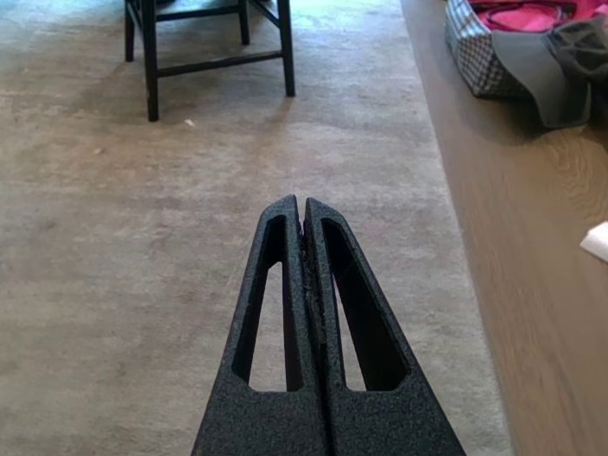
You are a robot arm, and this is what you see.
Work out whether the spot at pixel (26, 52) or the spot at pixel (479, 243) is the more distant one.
the spot at pixel (26, 52)

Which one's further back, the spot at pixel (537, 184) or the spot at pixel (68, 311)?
the spot at pixel (537, 184)

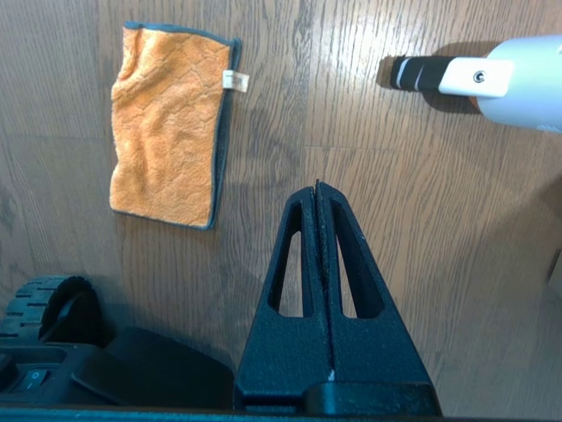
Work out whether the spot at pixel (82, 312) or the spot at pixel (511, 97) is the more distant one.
the spot at pixel (82, 312)

